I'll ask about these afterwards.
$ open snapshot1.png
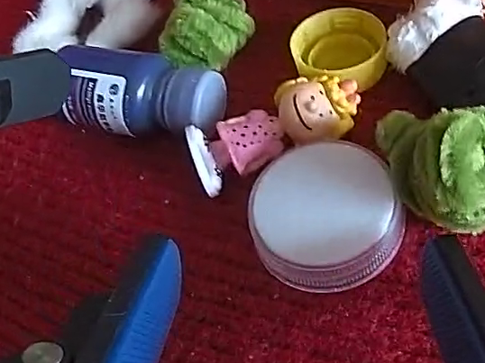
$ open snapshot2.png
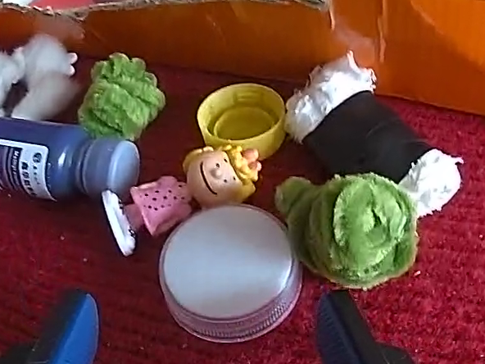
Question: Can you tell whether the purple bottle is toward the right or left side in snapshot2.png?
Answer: left

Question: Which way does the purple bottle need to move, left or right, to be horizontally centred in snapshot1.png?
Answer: right

